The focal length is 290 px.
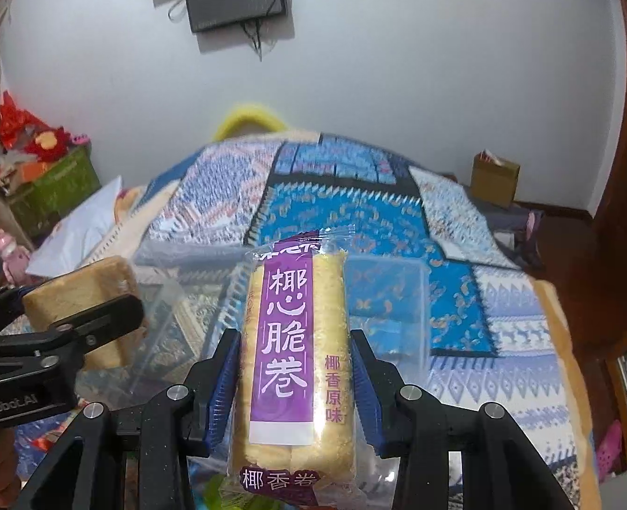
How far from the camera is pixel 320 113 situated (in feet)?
3.800

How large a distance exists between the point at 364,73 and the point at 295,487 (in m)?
1.287

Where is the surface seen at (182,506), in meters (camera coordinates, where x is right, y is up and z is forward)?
(-0.025, -0.050, 0.037)

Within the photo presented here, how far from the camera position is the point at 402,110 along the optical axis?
111.8 centimetres

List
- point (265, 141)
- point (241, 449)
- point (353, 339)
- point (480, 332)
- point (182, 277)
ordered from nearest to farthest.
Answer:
point (241, 449)
point (353, 339)
point (480, 332)
point (182, 277)
point (265, 141)

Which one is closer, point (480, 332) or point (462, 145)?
point (480, 332)

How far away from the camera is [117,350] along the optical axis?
0.402ft

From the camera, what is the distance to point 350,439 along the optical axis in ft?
0.268

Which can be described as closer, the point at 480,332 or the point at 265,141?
the point at 480,332

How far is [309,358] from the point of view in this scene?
3.79 inches

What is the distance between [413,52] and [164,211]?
114.7 centimetres

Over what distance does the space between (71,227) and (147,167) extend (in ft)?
2.447

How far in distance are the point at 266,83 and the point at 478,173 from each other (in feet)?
3.121

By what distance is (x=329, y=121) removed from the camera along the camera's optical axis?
118.2 centimetres

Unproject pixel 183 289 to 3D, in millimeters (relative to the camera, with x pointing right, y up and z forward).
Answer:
(-145, -38, 300)

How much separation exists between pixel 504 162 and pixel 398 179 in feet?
2.822

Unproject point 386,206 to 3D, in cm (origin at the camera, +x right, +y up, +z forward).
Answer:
(10.1, 6.7, 39.1)

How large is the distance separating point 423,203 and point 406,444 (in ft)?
1.270

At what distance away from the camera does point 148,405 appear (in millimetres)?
63

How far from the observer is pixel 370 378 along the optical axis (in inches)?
3.28

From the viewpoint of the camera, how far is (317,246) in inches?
5.02

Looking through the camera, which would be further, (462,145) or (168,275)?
(462,145)

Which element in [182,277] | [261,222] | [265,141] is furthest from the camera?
[265,141]
